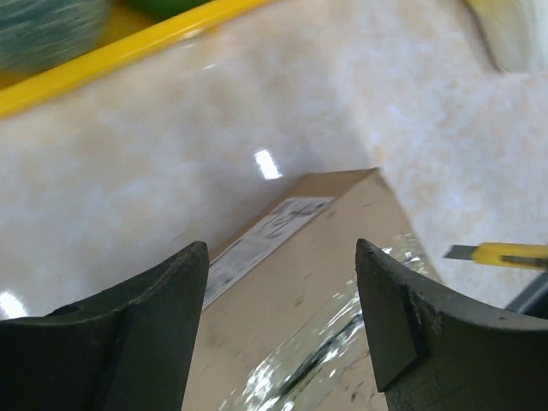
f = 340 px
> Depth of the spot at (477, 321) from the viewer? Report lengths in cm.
About 6.1 cm.
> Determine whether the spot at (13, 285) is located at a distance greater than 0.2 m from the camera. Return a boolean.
True
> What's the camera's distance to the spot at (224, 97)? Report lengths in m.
About 0.300 m.
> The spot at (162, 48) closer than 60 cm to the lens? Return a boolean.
True
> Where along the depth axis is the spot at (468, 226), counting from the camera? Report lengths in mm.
About 419 mm.
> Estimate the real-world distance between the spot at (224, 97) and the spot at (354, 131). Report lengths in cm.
About 13.9 cm.
